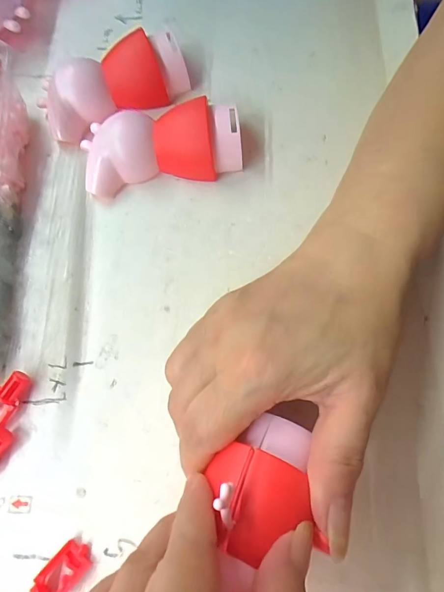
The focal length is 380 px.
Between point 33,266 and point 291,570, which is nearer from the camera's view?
point 291,570

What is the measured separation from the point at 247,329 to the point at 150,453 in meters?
0.096

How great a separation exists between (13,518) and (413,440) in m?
0.210

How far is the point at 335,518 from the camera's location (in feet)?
0.452

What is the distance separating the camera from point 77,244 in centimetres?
24.2

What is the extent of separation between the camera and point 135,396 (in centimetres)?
21.1

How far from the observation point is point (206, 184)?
0.247 m

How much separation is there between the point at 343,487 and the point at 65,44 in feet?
1.157

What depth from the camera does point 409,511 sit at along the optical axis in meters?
0.186

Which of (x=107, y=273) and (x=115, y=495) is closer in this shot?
(x=115, y=495)

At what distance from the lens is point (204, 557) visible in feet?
0.378

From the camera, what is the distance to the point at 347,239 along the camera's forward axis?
173mm

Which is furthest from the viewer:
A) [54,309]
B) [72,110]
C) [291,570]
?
[72,110]

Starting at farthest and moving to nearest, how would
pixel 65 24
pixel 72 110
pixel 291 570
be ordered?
1. pixel 65 24
2. pixel 72 110
3. pixel 291 570

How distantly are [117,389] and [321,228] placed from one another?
139mm

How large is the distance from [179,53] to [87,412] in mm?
235

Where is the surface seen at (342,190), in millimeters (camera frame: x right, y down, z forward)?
(62, -54, 196)

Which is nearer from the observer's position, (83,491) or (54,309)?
(83,491)

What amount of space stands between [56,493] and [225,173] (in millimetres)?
209

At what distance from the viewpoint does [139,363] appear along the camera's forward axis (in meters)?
0.217

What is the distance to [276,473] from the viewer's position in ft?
0.483

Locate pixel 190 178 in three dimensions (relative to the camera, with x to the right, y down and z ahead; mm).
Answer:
(-20, -77, 248)

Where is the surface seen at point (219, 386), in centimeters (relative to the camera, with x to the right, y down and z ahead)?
(-0.1, 3.6, 15.4)
